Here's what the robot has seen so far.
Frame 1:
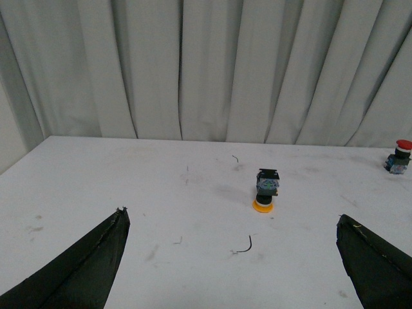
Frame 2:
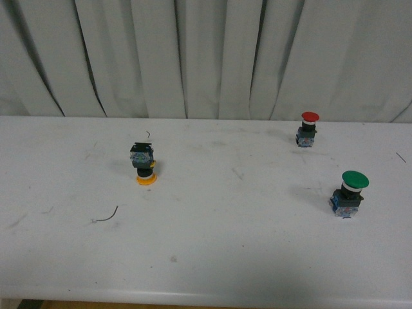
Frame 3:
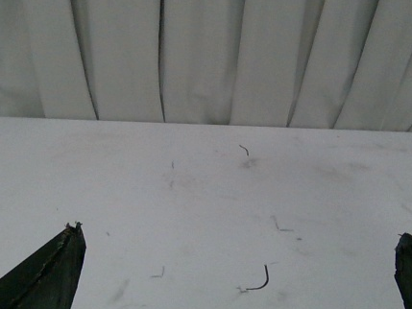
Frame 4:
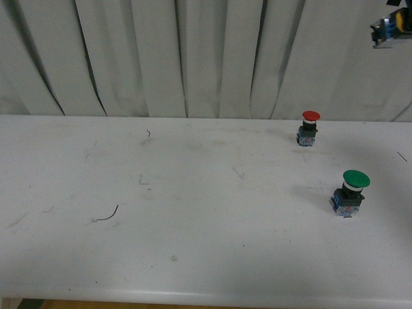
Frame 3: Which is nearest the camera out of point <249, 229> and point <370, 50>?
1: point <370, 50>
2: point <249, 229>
2
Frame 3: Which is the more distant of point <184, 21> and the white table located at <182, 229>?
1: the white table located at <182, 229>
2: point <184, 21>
2
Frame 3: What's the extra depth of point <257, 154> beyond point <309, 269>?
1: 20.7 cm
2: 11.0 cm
1
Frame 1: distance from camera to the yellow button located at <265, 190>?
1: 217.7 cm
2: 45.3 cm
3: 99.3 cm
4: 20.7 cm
2
